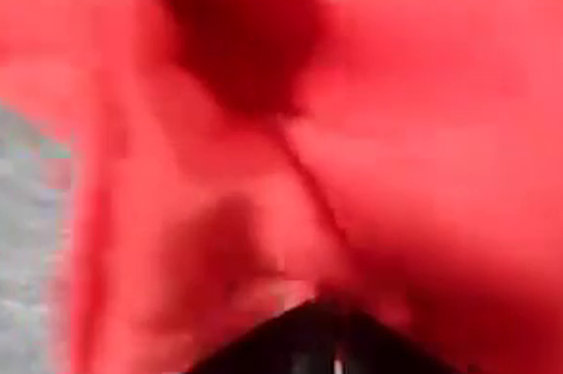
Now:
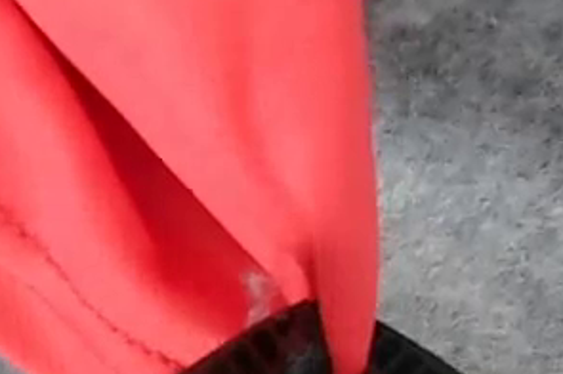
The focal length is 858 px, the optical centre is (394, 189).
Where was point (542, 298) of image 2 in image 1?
out of view
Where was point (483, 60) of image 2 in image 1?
out of view
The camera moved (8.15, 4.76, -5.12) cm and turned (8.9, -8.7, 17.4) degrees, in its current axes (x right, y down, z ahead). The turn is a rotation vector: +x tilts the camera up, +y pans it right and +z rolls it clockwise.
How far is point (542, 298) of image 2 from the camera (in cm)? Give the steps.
In image 1: out of view, so can't triangulate
Depth by eye ~ 19.8 cm
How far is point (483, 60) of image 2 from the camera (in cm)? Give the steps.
In image 1: out of view, so can't triangulate
Depth by eye ~ 17.0 cm
